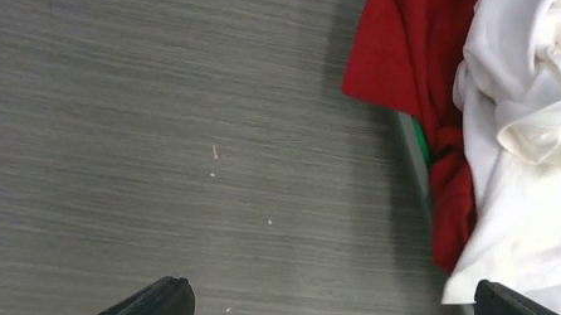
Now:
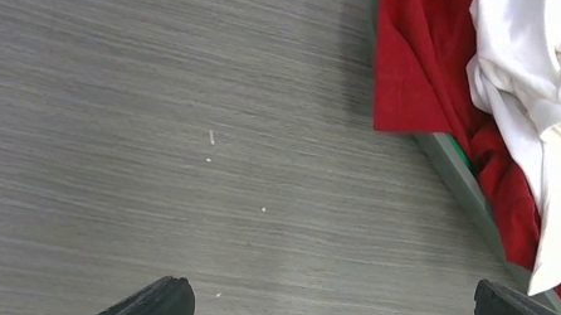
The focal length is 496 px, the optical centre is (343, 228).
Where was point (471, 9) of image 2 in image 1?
[475, 6]
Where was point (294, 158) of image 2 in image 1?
[299, 168]
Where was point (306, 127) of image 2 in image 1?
[309, 137]
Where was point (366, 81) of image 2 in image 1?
hidden
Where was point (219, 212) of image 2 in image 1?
[225, 227]
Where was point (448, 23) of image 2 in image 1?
[450, 23]
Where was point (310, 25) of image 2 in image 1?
[309, 32]
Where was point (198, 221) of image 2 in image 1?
[204, 237]
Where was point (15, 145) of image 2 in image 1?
[22, 170]
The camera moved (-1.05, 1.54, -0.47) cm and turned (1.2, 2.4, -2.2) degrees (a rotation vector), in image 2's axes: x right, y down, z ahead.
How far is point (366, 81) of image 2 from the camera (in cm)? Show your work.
Match in image 1: hidden, so can't triangulate
Depth by eye ≈ 41.5 cm
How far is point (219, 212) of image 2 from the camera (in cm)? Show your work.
Match in image 1: (225, 227)
Lens distortion: small
Corrected for the turn = (225, 227) rotated by (-1.2, -2.4, 2.2) degrees = (203, 232)
Disparity in y = 232 - 212 = 20 px
Pixels from centre = 232 - 228 = 4 px
Depth = (focal length × move down - pixels from centre × move ahead) / disparity = (496 × 1.54 - 4 × (-0.47)) / 20 = (763.84 - (-1.88)) / 20 = 765.72 / 20 = 38.3 cm
